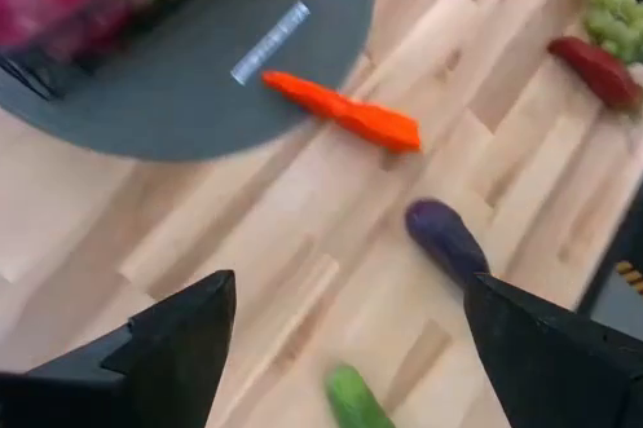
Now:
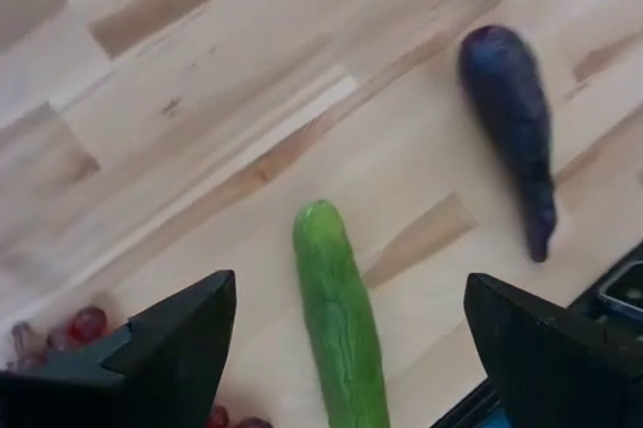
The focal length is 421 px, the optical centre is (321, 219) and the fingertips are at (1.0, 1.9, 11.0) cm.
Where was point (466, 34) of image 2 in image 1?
[404, 209]
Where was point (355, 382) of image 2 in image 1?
out of view
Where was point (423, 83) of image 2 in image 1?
[385, 248]
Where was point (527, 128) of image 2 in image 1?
[466, 260]
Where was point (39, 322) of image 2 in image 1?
out of view
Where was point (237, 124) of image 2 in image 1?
[264, 324]
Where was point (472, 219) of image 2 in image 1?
[448, 335]
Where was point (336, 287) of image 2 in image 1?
out of view
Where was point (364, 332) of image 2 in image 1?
out of view
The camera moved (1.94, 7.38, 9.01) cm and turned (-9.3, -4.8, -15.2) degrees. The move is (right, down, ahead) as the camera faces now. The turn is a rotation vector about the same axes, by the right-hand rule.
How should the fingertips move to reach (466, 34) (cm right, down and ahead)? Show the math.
Same point in image 1: (404, 209)
Lens distortion: small
With the camera's turn undone = (404, 209) rotated by (9.3, 4.8, 15.2) degrees = (451, 167)
Parallax in y = 167 − 34 = 133 px
Pixels from centre = 167 − 219 = -52 px
Depth = (focal length × move down − pixels from centre × move ahead) / parallax = (421 × 7.38 − (-52) × 9.01) / 133 = (3106.98 − (-468.52)) / 133 = 3575.5 / 133 = 26.9 cm
Right of the camera ≈ 9.4 cm
Down from the camera ≈ -12.0 cm
From the fingertips = (right, down, depth) − fingertips = (9.4, -12.0, 26.9) − (1.0, 1.9, 11.0) = (8.4, -13.9, 15.9) cm
Would the fingertips close on that exact spot? no
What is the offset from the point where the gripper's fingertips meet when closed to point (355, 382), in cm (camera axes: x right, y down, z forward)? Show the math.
Same point in image 1: out of view, so can't triangulate
Estimated depth ≈ 24.7 cm
Right of the camera = (x − centre x) × depth / focal length = (355 − 321) × 24.7 / 421 = 2.0 cm
Down from the camera = (y − centre y) × depth / focal length = (382 − 219) × 24.7 / 421 = 9.6 cm
From the fingertips = (right, down, depth) − fingertips = (2.0, 9.6, 24.7) − (1.0, 1.9, 11.0) = (1.0, 7.7, 13.7) cm
Would the fingertips close on that exact spot? no
